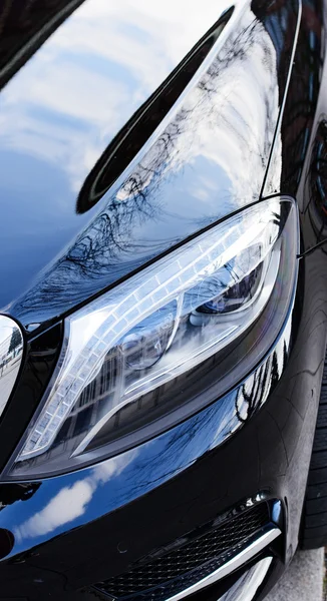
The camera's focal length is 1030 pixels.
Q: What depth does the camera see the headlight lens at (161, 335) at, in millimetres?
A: Around 1622 mm.
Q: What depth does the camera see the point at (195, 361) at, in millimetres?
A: Around 1645 mm.
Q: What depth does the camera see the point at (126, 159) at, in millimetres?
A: Around 1755 mm.
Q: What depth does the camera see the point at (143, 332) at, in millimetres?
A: Around 1604 mm.
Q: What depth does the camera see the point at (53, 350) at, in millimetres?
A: Around 1546 mm.
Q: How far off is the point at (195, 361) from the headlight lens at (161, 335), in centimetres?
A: approx 7.1 cm
